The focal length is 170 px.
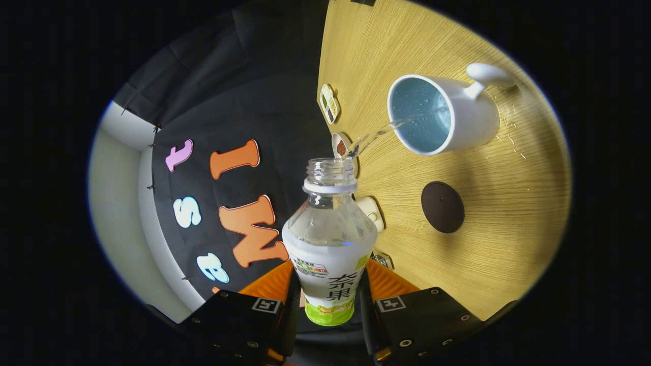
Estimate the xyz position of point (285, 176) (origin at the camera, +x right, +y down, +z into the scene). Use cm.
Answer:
(-20.6, -7.0, 75.8)

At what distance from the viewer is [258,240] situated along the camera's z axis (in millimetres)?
713

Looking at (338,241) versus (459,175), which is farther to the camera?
(459,175)

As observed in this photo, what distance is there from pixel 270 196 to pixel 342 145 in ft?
1.367

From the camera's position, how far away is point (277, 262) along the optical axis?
708 mm

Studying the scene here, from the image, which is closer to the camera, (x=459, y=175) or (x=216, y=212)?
(x=459, y=175)

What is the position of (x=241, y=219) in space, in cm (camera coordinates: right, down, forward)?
(-42.4, 16.8, 72.0)

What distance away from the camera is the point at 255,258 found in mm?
703

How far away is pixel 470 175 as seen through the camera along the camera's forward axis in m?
0.190

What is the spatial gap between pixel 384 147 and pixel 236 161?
0.711 meters

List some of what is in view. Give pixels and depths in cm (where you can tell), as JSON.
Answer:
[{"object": "small round dish", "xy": [341, 145], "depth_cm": 63.4}, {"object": "clear plastic bottle", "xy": [328, 239]}, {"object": "white cup", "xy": [443, 112]}, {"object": "wooden table", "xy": [508, 213]}, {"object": "dark round coaster", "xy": [443, 207], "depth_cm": 26.7}, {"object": "little card", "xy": [329, 103], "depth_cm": 59.8}]

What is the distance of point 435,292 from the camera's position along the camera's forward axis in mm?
66

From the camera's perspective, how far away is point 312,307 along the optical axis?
0.123 metres

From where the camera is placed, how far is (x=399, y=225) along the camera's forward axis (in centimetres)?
45.6

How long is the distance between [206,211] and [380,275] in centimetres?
92.8

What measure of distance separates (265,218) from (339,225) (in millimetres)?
717

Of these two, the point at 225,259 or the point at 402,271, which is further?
the point at 225,259

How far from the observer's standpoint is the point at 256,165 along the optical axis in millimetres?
758
